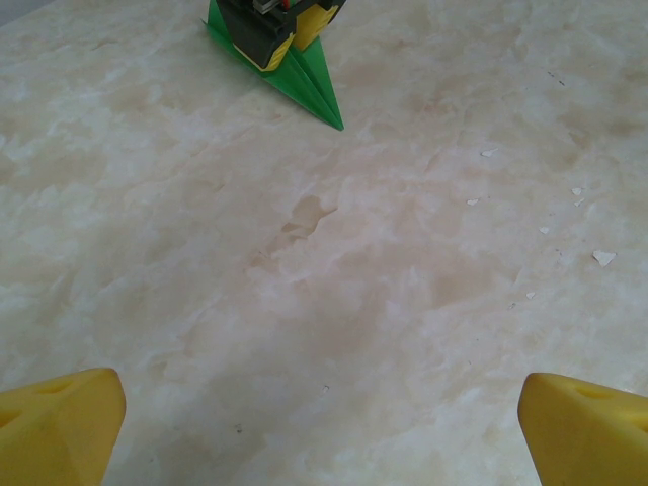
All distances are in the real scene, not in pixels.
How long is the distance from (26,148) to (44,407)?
37.3 cm

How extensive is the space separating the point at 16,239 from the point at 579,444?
0.375 m

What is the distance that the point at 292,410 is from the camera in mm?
245

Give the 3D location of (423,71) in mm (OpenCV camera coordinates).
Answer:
(101, -166, 376)

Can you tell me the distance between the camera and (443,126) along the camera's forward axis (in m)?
0.344

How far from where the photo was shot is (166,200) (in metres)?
0.321

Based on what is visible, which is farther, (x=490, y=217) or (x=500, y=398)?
(x=490, y=217)

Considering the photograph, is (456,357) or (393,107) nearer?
(456,357)

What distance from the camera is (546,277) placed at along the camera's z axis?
27.5 cm

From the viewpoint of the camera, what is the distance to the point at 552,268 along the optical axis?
278 millimetres

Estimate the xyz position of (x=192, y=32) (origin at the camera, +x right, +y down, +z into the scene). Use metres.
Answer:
(-0.132, -0.227, 0.419)

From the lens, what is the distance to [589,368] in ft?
0.808

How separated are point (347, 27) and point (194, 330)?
1.107 feet

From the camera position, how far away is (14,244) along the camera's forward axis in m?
0.309

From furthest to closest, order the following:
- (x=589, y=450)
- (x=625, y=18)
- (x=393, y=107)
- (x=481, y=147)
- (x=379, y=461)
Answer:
(x=625, y=18), (x=393, y=107), (x=481, y=147), (x=379, y=461), (x=589, y=450)

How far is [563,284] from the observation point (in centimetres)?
27.3

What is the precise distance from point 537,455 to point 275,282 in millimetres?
212
